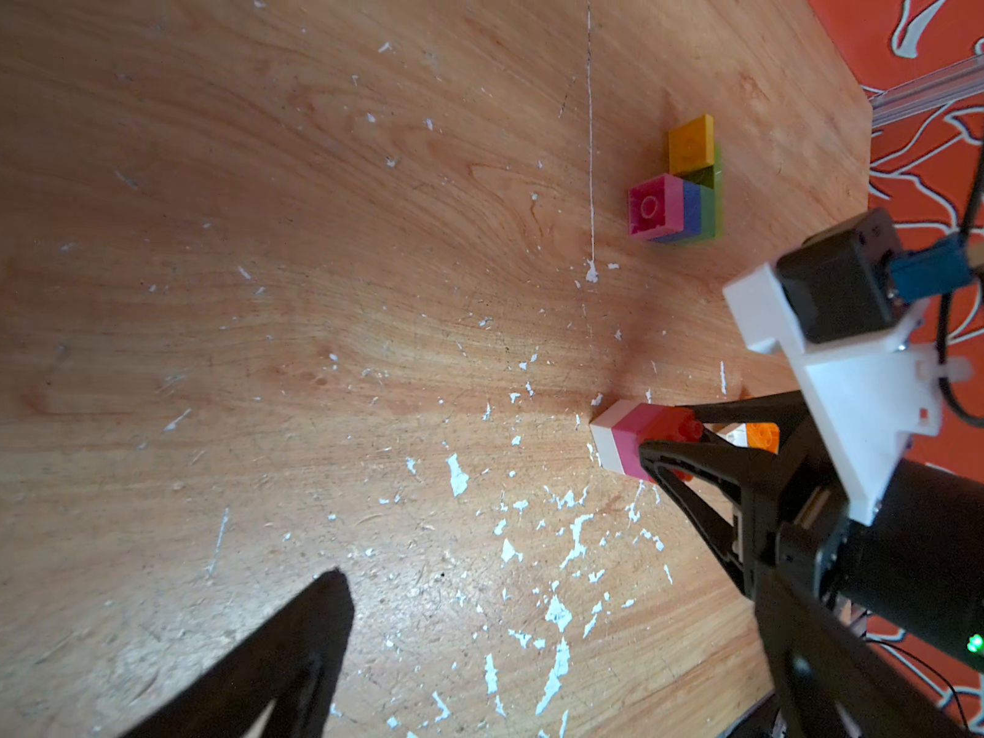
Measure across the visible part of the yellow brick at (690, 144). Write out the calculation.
Actual size: about 3.3 cm
Edges: (668, 145), (713, 144)
Size in pixels = sqrt((713 - 668)^2 + (145 - 144)^2) = 45 px
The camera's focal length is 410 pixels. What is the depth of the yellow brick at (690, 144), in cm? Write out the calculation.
Distance = focal length * actual size / size in pixels = 410 * 3.3 / 45 = 30.1 cm
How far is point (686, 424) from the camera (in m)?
0.23
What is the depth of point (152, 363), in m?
0.14
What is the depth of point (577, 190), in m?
0.26
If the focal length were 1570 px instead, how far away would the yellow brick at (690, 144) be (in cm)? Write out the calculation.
Distance = focal length * actual size / size in pixels = 1570 * 3.3 / 45 = 115.1 cm
